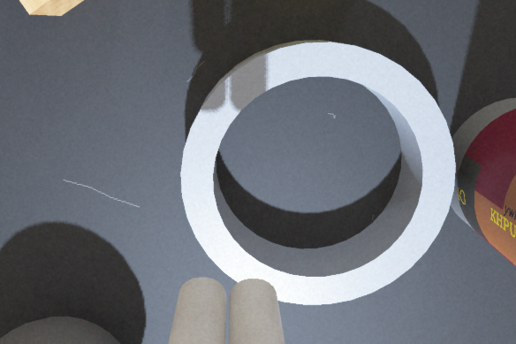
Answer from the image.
What's the distance between the gripper's fingertips and the roll of tape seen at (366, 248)?
8.7 cm
Gripper-to-point (223, 67) alignment offset, please.
left 0.3 cm; up 5.3 cm
What is the depth gap between the gripper fingertips and point (156, 209), along the approach direction only?
8.1 cm
How much more forward travel do the fingers need to be level with point (223, 67)?
8.0 cm
